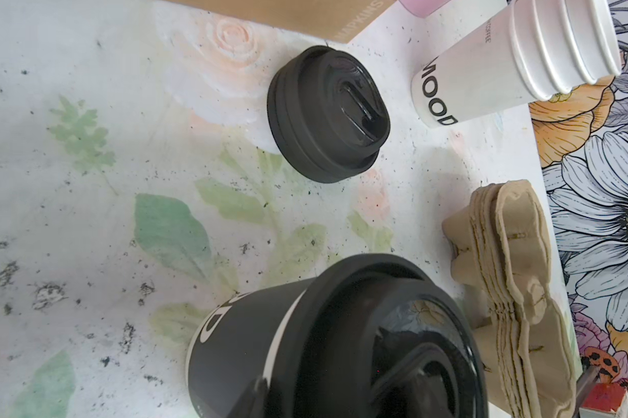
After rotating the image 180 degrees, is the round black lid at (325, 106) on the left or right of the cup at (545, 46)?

Right

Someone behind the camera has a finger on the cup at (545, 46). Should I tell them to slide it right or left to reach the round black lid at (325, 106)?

Left

